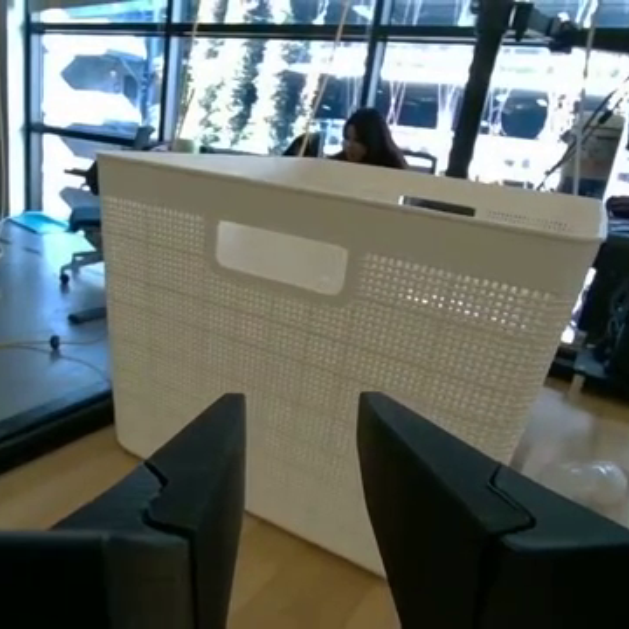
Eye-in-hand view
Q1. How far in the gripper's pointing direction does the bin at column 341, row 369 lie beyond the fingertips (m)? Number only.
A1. 0.160

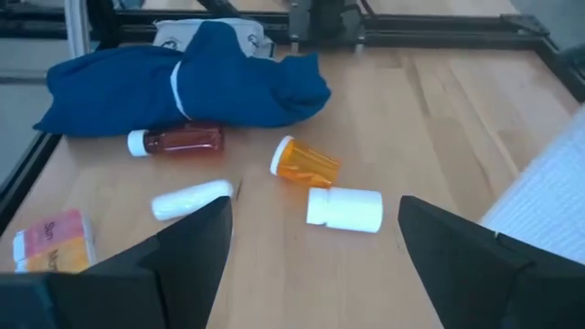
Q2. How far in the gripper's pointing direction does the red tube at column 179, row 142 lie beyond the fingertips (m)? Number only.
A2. 0.230

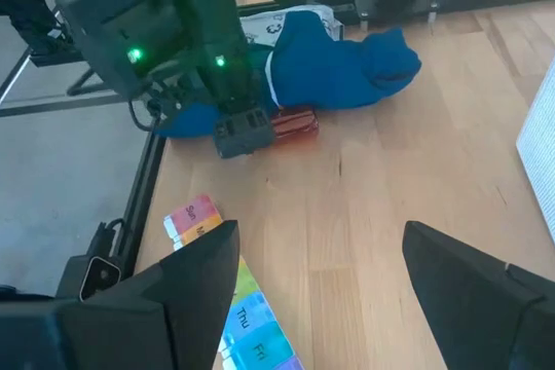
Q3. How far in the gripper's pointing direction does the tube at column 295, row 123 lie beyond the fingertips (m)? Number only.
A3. 0.316

